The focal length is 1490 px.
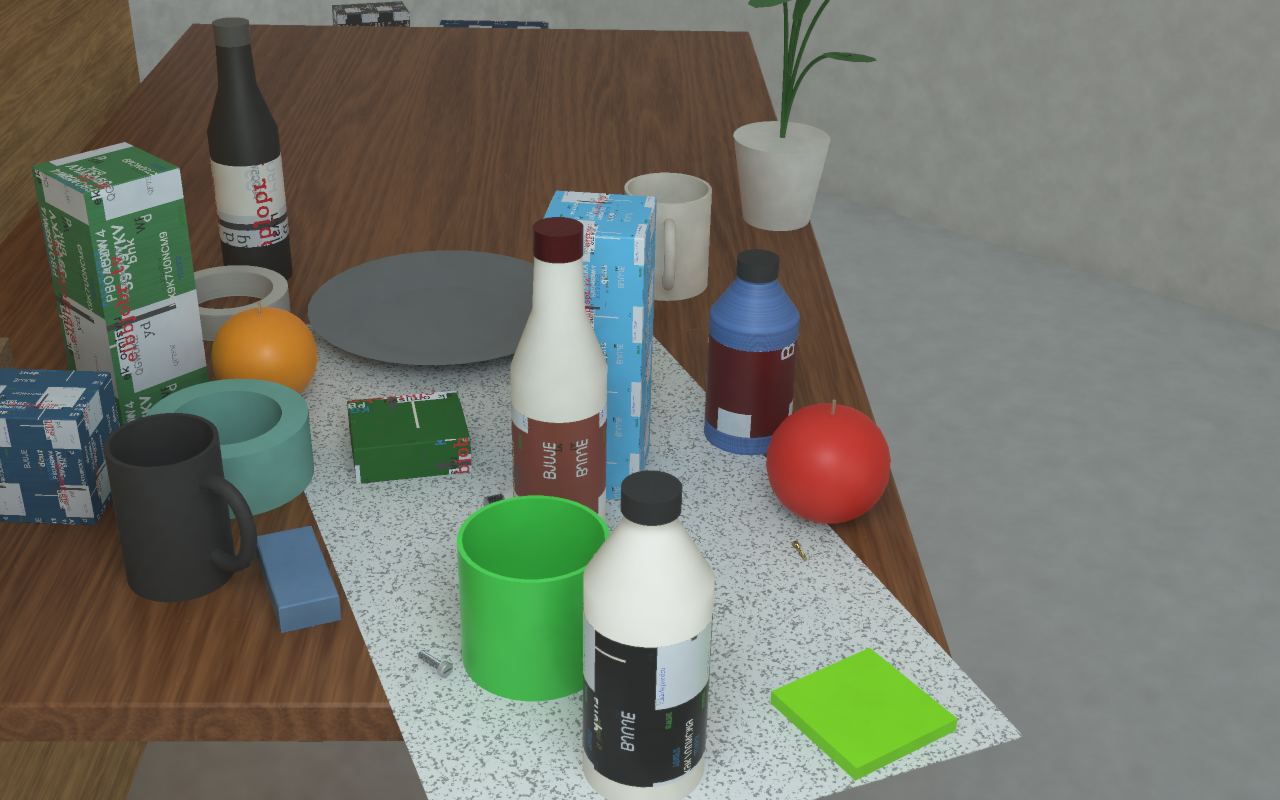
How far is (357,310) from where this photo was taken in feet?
4.21

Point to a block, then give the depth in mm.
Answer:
(297,579), 925 mm

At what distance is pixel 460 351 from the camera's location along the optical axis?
1.23m

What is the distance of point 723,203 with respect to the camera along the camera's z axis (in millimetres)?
1537

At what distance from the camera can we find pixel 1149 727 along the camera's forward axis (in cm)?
225.9

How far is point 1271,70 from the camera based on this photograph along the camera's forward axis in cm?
325.8

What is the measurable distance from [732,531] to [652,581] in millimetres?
294

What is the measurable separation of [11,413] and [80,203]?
0.16 m

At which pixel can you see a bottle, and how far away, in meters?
(246, 159), 1.277 meters

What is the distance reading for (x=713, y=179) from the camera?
1.60m

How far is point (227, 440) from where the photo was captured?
3.577ft

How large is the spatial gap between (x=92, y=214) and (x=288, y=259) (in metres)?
0.32

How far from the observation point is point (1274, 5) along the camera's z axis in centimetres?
320.4

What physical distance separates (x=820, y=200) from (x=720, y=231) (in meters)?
2.69

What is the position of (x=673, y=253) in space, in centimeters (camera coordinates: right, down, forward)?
(2.9, -12.5, 127.2)

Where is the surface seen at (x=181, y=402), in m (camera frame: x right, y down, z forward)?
(-0.324, 0.002, 1.056)

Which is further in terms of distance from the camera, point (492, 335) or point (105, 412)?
point (492, 335)

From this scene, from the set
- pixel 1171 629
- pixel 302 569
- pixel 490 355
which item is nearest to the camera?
pixel 302 569
